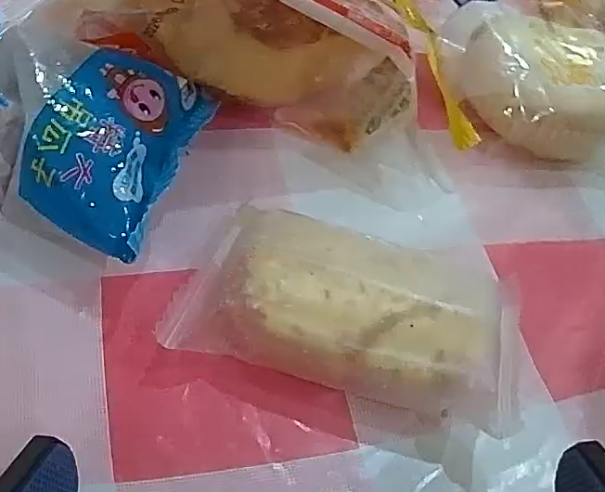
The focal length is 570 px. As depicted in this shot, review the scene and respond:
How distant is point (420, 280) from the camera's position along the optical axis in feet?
0.458

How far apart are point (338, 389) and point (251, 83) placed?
0.094 metres

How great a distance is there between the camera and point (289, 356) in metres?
0.129

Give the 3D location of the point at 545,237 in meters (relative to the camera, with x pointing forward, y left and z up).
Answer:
(0.180, -0.081, 0.004)

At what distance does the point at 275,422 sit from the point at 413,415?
3.4 centimetres

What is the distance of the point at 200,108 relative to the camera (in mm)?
167

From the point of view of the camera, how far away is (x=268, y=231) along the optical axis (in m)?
0.140

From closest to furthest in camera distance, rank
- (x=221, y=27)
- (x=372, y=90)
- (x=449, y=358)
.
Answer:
(x=449, y=358) → (x=221, y=27) → (x=372, y=90)

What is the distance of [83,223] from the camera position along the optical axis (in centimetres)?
12.9

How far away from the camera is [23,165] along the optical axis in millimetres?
130

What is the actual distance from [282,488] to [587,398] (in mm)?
89

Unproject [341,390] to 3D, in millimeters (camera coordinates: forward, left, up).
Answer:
(132, -9, -34)

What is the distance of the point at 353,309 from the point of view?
0.426 feet

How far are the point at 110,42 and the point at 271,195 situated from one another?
6.6 centimetres

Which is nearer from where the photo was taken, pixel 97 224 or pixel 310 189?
pixel 97 224

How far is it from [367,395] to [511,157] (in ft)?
0.385

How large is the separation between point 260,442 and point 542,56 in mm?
163

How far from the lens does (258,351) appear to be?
0.130 m

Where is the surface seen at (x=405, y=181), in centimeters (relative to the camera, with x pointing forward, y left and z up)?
(18.4, -3.3, 2.1)

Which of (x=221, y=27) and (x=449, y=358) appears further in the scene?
(x=221, y=27)

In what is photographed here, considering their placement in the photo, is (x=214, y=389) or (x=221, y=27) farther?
(x=221, y=27)

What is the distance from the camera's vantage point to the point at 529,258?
0.566 feet

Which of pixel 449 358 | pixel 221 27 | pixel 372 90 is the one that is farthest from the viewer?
pixel 372 90
